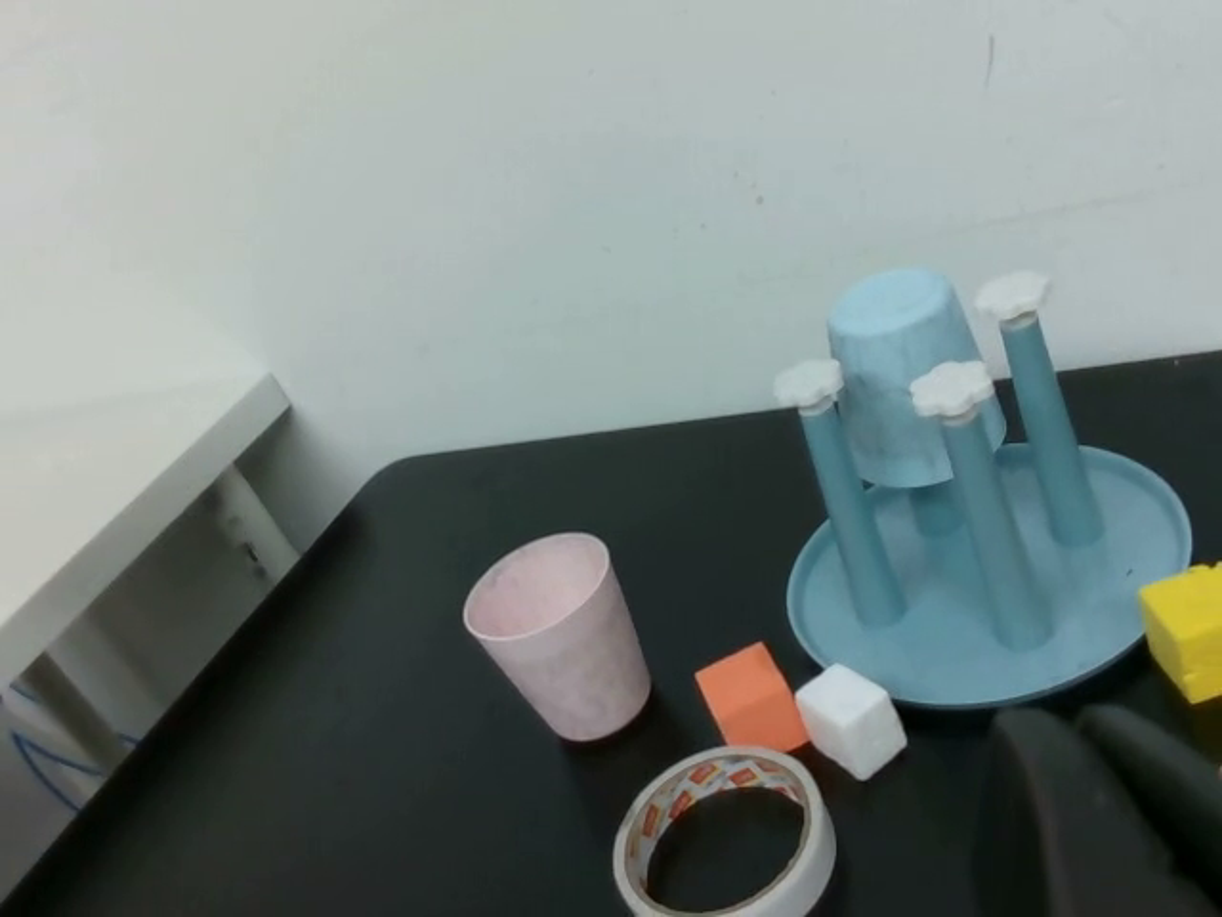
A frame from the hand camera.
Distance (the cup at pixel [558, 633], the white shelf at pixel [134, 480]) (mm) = 534
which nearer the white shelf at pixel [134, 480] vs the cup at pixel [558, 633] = cup
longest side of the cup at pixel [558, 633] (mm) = 99
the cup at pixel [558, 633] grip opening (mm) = 65
